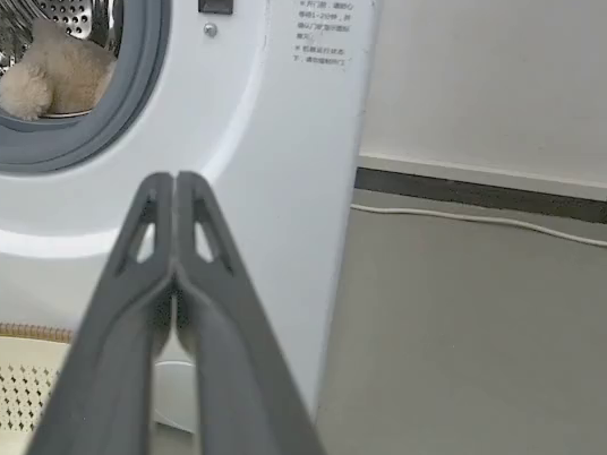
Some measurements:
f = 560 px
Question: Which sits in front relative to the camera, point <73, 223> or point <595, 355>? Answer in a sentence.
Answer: Point <73, 223> is in front.

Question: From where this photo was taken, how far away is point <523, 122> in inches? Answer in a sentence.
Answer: It's 36.5 in away.

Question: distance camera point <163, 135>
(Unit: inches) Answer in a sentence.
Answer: It's about 16.0 in away.

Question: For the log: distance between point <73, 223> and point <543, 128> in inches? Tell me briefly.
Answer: Roughly 28.9 in.

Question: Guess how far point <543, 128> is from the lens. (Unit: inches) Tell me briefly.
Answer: Estimated at 36.5 in.

